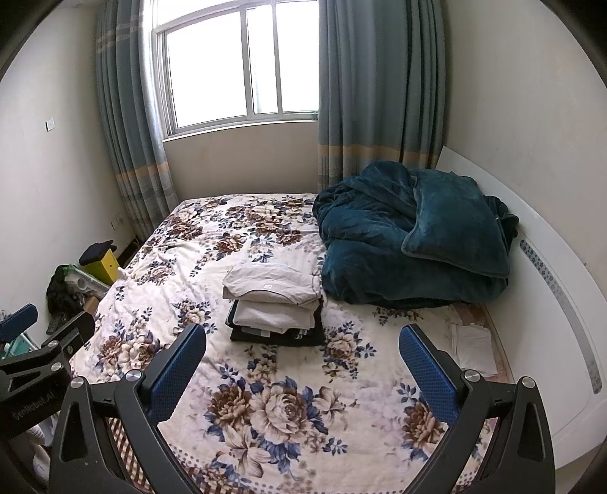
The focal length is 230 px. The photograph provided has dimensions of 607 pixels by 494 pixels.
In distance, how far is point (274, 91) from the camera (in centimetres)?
158.3

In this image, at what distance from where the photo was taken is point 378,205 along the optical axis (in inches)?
40.51

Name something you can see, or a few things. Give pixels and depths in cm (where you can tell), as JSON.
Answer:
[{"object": "small folded white cloth", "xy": [472, 348], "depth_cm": 75.6}, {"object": "white headboard", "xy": [558, 288]}, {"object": "bunched dark teal blanket", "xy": [413, 236], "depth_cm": 82.9}, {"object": "floral bed", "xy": [213, 243], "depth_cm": 136.2}]

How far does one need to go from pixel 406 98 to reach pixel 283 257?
1.41m

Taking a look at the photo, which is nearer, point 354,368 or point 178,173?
point 354,368

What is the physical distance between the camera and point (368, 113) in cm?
138.1

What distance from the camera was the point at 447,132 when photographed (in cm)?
132.0

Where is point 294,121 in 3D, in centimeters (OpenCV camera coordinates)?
(-6.2, -99.6, 153.3)

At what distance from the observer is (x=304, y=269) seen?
3.787 feet

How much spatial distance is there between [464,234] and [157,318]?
1.35 m

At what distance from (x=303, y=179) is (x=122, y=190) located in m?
1.97

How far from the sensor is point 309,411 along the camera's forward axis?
65.8cm

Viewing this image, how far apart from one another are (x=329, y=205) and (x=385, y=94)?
0.99 meters

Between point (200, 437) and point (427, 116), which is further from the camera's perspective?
point (427, 116)

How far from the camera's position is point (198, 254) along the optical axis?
128.4 centimetres

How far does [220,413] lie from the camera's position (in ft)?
2.09

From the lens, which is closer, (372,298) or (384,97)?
(372,298)

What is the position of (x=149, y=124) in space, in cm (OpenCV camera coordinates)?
(-137.0, -118.3, 151.4)
